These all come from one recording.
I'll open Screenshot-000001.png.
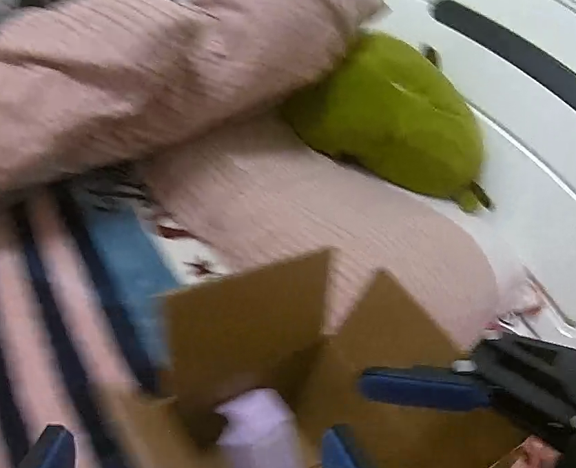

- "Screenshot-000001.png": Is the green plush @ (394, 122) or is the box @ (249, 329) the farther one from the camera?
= green plush
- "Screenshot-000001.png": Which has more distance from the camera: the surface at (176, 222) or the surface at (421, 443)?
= surface at (176, 222)
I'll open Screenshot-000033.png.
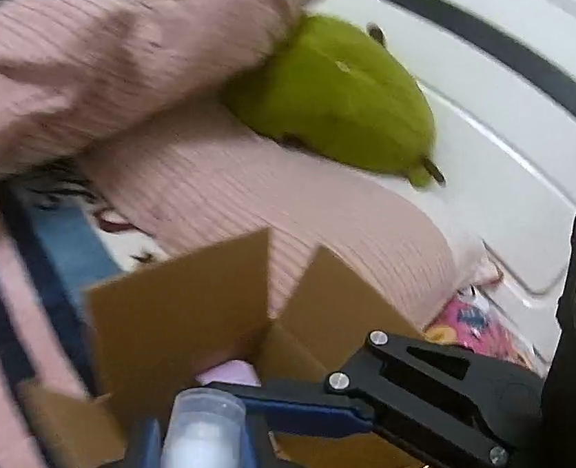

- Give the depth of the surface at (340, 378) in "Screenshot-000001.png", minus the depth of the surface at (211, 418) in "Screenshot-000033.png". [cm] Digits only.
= 18.8
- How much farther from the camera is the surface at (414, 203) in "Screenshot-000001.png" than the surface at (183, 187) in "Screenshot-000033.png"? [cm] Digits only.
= 9.9
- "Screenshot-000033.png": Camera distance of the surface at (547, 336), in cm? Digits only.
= 56.6
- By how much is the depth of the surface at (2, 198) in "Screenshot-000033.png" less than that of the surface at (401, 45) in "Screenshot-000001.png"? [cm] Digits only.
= 17.7
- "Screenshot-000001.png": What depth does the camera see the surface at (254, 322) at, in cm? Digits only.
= 24.8
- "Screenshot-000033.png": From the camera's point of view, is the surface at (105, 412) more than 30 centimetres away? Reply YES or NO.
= NO
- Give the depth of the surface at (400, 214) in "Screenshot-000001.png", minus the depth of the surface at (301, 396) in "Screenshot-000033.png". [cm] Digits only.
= 41.3
